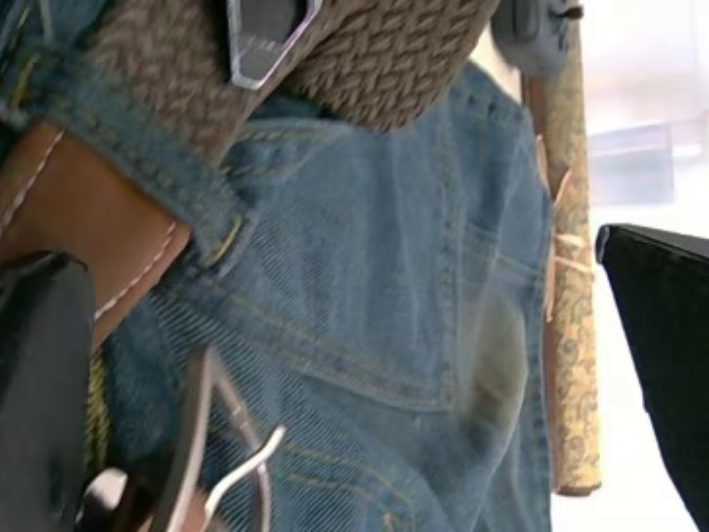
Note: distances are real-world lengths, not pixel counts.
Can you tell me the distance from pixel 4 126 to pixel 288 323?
97mm

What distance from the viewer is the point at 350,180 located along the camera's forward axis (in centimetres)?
22.7

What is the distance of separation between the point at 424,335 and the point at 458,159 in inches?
3.48

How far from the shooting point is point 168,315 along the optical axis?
0.138 metres

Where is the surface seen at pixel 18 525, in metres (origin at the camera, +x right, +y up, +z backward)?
(-0.030, -0.023, -0.066)

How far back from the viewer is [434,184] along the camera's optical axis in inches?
11.76

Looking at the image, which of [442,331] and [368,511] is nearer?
[368,511]

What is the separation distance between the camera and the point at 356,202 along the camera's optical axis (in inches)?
9.03

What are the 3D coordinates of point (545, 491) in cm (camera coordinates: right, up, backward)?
(10.2, -12.2, -42.3)

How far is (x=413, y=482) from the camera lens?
22.3 cm

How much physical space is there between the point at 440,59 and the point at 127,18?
0.085 meters

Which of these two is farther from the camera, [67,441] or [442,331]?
[442,331]

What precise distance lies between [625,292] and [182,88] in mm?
72

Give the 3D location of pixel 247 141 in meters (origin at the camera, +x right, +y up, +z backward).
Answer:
(-0.022, 0.025, -0.154)

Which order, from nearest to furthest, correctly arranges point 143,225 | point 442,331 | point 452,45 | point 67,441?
1. point 67,441
2. point 143,225
3. point 452,45
4. point 442,331

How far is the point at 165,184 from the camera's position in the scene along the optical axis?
0.114 meters

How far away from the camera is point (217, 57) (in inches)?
4.92

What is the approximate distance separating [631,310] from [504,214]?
10.96 inches

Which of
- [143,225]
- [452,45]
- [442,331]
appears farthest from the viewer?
[442,331]

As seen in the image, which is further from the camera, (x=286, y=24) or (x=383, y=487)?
(x=383, y=487)

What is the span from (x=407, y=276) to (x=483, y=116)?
0.115 meters

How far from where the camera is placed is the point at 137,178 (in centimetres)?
11.0

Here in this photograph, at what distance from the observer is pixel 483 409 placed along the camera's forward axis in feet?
1.070
